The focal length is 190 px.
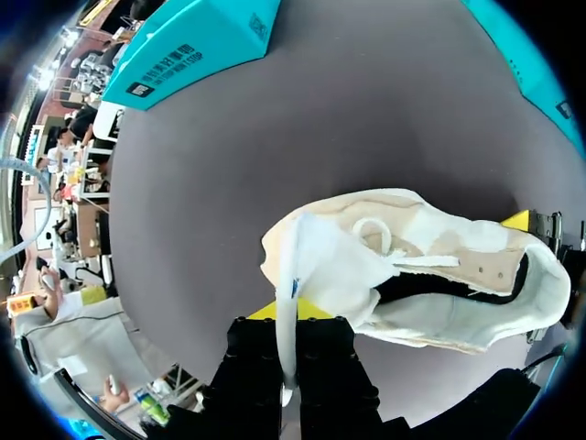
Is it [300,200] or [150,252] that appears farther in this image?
[150,252]

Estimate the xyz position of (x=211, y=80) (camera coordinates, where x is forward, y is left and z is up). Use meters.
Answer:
(0.236, 0.134, 0.240)

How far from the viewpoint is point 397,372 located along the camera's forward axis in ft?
0.539

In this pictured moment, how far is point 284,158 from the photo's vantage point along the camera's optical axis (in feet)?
0.658

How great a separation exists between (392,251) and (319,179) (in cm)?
9.9

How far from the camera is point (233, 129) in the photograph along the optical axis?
222 mm

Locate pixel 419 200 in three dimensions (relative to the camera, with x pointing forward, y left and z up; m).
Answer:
(0.139, -0.110, 0.021)

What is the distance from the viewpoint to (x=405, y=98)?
147 mm

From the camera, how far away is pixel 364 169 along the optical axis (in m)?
0.172

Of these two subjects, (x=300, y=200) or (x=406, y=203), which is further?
(x=300, y=200)

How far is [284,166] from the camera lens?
0.201 m

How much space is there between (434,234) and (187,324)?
0.398 meters

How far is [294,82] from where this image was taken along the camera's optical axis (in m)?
0.189

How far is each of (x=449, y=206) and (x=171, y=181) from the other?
0.382 m

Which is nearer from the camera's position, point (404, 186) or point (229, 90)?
point (404, 186)

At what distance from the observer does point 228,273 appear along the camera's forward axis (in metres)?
0.239

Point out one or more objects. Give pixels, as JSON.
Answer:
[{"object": "tongue", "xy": [322, 268]}]

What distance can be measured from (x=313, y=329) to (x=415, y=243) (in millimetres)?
118
